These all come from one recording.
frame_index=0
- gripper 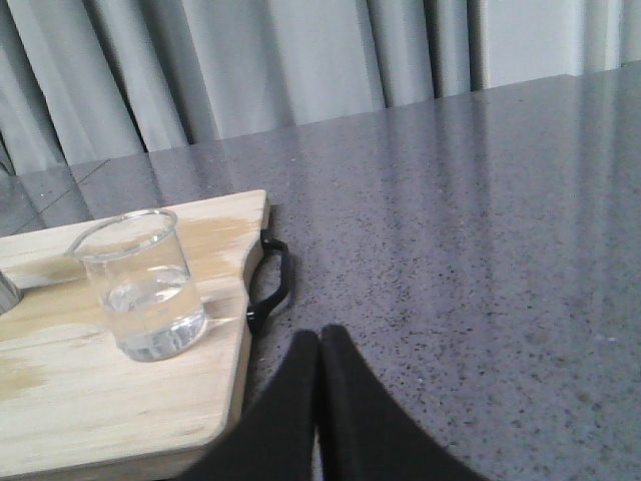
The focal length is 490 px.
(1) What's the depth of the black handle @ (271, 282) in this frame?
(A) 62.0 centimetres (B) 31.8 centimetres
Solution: B
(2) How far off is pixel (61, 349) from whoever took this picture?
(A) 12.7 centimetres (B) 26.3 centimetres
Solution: B
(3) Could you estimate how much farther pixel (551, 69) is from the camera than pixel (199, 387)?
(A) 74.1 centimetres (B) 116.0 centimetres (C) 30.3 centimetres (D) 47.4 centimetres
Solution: D
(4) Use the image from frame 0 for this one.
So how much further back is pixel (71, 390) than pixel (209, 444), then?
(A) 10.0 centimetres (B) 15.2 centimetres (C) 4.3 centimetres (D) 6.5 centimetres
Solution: C
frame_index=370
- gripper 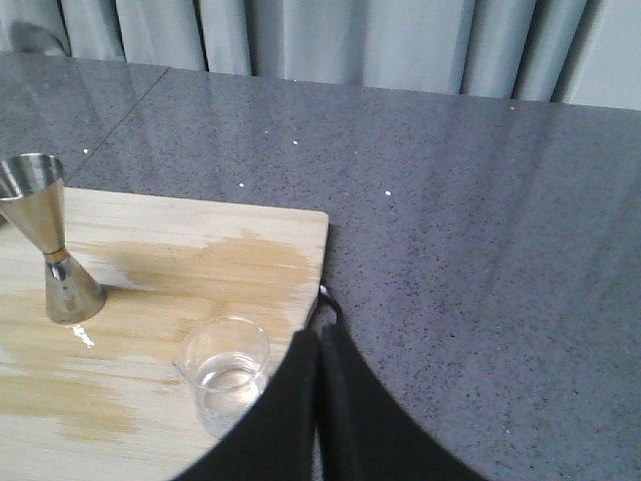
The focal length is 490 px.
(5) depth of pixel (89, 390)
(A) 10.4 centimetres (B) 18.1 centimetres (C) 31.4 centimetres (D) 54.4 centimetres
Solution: C
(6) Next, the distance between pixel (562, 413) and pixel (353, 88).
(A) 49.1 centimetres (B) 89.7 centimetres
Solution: A
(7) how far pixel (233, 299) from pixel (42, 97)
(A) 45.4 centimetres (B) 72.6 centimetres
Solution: A
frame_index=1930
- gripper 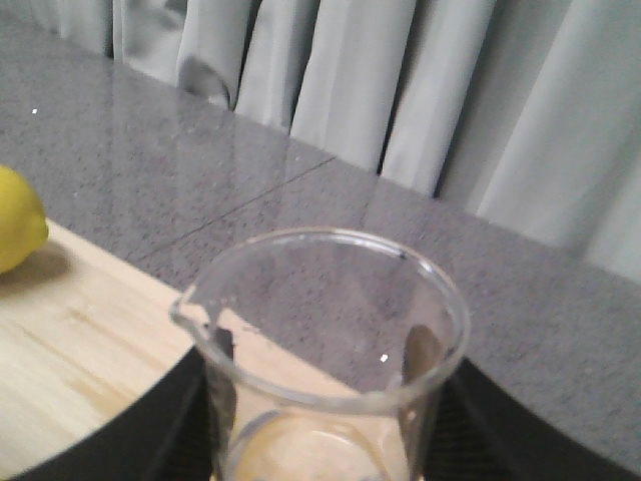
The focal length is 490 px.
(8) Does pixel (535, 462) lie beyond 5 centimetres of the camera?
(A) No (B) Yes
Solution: B
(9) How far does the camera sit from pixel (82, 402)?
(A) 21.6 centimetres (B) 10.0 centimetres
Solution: A
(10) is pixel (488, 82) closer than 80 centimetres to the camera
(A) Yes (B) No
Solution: A
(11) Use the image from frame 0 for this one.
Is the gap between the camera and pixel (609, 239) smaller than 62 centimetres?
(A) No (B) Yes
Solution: B
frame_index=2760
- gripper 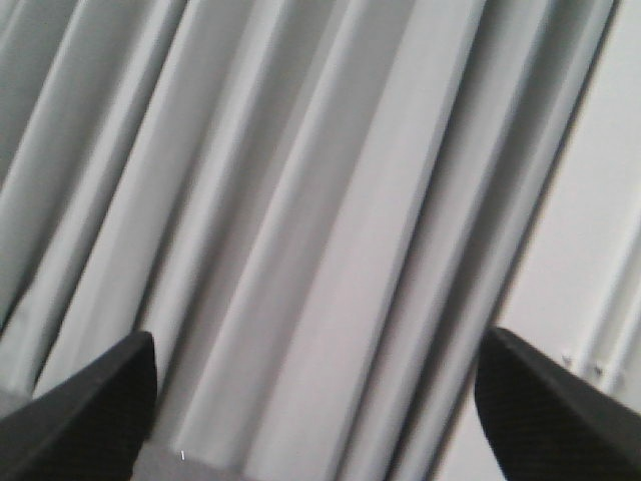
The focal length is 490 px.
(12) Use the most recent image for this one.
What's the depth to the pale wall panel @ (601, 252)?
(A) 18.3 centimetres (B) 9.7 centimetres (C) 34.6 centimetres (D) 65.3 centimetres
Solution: D
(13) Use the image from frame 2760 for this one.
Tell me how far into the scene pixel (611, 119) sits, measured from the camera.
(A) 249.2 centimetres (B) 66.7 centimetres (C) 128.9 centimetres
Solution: B
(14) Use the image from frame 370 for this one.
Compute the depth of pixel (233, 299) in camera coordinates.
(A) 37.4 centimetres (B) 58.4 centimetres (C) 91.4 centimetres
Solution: A
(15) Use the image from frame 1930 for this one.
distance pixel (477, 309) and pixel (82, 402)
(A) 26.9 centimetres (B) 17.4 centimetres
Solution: A
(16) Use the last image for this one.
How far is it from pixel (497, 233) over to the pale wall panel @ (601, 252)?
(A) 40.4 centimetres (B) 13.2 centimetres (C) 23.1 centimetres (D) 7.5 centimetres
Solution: B
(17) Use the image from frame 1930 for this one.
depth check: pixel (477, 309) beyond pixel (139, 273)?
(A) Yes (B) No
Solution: A
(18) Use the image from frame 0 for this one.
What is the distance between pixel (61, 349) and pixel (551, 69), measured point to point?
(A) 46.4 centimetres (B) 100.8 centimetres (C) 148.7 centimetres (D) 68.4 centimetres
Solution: D
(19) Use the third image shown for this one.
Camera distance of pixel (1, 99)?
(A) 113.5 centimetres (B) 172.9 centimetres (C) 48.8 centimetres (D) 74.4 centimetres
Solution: C
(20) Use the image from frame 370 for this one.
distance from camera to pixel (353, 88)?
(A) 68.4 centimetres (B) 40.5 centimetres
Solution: A
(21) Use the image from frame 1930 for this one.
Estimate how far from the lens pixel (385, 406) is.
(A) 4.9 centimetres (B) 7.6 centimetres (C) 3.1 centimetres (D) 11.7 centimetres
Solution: B
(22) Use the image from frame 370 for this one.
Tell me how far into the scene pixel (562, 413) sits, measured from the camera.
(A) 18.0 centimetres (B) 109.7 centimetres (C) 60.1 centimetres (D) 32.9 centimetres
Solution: D
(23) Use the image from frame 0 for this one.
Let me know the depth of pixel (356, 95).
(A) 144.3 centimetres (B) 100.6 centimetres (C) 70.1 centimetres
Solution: C
